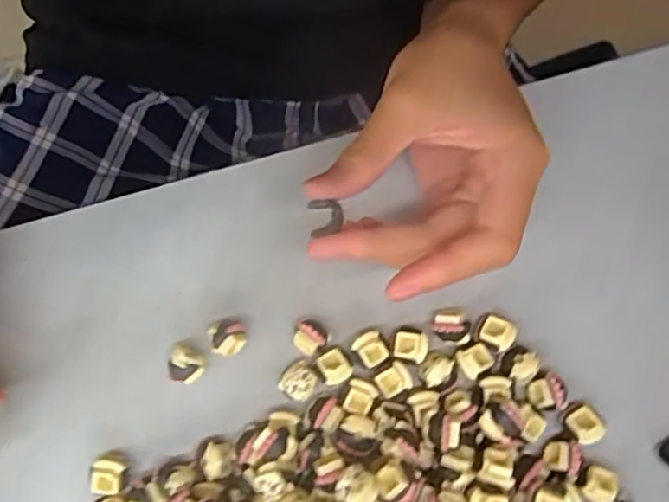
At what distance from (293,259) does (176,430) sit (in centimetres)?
9.5

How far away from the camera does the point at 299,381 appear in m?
0.259

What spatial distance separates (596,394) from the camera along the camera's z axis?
0.902ft

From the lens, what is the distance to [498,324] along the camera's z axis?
0.891 feet

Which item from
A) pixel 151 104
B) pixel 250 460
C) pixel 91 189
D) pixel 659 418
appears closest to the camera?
pixel 250 460

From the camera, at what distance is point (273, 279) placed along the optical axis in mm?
284

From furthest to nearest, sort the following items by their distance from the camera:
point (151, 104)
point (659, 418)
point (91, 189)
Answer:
point (151, 104) > point (91, 189) > point (659, 418)

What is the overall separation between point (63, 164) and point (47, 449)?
0.209 m

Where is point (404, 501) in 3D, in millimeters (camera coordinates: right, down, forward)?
(27, 96, 233)

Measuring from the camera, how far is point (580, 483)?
261mm

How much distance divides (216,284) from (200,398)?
0.174ft

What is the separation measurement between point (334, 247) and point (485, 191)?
0.194ft

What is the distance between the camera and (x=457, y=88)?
0.237m

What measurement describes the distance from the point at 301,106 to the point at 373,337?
290 mm

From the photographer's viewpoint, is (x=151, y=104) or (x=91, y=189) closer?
(x=91, y=189)

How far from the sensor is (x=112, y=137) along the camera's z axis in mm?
420

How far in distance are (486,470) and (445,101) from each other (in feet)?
0.480

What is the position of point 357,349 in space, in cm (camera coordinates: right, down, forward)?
(1.0, 4.3, 26.5)

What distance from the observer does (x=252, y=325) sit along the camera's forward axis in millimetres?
279

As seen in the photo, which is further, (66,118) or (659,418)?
(66,118)

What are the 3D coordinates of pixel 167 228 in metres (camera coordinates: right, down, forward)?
(-0.081, -0.011, 0.285)

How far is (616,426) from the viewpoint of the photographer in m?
0.273

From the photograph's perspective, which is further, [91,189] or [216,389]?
[91,189]
